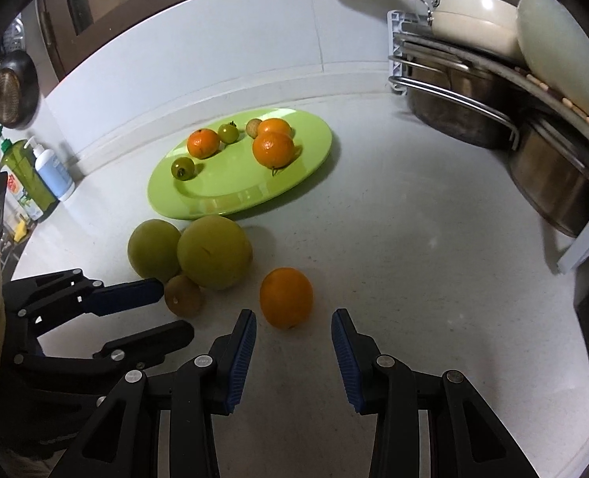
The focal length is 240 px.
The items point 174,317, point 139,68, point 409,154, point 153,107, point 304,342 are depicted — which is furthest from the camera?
point 153,107

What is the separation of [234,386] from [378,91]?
47.7cm

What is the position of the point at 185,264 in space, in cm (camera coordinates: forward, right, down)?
(14.1, -6.9, 1.6)

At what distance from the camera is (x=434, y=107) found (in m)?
0.245

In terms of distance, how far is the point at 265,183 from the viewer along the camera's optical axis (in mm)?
218

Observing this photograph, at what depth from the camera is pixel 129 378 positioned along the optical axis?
0.058 meters

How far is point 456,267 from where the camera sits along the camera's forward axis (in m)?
0.147

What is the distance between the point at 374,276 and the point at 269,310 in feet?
0.241

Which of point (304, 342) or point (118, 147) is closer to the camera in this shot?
point (304, 342)

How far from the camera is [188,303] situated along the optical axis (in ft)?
0.470

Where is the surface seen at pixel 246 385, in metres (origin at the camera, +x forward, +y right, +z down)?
(0.122, -0.028, 0.086)

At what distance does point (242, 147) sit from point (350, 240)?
7.44 inches

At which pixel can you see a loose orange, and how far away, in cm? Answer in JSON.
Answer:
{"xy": [286, 297], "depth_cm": 12.6}

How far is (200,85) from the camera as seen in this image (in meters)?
0.350

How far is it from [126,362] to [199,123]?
429mm

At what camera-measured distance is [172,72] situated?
31.7 centimetres

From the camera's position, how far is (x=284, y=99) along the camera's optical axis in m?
0.381
